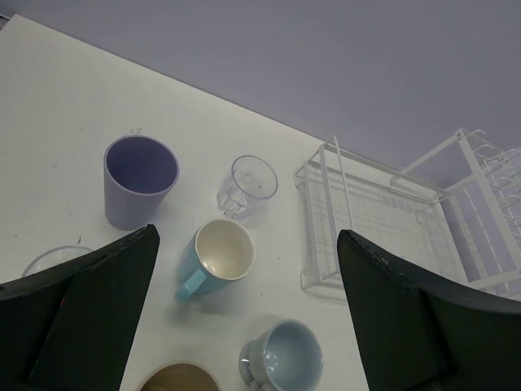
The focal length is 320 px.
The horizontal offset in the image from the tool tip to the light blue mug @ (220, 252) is 5.0cm left.
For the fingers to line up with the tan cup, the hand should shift 7.3cm left.
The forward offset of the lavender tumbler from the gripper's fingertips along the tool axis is 22.7cm.
